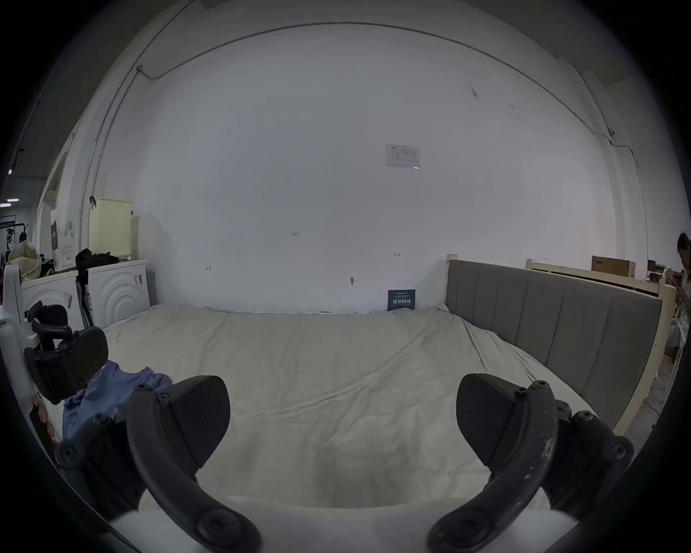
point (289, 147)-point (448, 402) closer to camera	Point (448, 402).
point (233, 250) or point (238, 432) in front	Point (238, 432).
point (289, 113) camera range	106 cm.
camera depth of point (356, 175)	113 cm.
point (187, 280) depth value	120 cm.
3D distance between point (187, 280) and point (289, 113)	137 cm.
